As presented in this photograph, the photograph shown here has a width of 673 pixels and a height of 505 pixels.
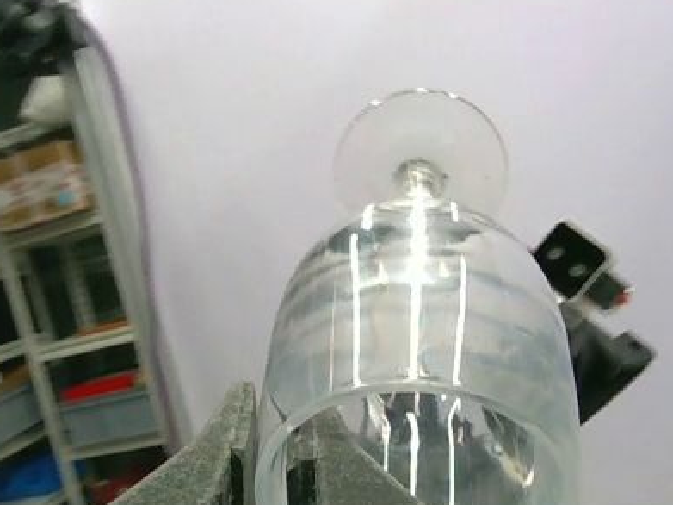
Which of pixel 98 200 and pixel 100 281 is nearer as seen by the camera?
pixel 98 200

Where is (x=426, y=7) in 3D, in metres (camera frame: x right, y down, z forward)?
(0.093, -0.255, 0.737)

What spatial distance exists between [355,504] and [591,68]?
0.708 meters

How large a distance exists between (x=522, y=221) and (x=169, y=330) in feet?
1.425

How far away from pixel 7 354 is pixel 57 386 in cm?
21.7

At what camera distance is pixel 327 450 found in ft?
0.328

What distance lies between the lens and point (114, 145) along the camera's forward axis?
0.811 m

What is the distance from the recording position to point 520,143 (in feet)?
2.386

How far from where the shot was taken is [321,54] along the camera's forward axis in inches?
30.11

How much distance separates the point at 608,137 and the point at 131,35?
0.545 meters

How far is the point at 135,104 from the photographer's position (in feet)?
2.677

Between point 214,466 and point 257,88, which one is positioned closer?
point 214,466

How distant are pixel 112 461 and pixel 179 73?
1.971 m

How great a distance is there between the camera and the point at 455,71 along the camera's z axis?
0.735 meters

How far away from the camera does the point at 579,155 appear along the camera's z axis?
2.346 ft

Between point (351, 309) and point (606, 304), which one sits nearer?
point (351, 309)

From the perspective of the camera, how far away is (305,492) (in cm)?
8.7

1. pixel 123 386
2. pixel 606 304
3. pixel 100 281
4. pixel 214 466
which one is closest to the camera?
pixel 214 466

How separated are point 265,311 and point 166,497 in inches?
28.42

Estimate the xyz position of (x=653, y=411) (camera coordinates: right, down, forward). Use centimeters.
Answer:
(33.8, 16.9, 72.1)

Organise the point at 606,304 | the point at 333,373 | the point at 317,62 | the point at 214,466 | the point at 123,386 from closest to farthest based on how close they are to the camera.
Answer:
the point at 214,466 → the point at 333,373 → the point at 606,304 → the point at 317,62 → the point at 123,386

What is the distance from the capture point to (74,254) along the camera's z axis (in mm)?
2547

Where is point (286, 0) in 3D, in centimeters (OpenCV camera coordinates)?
(-5.6, -27.5, 76.9)
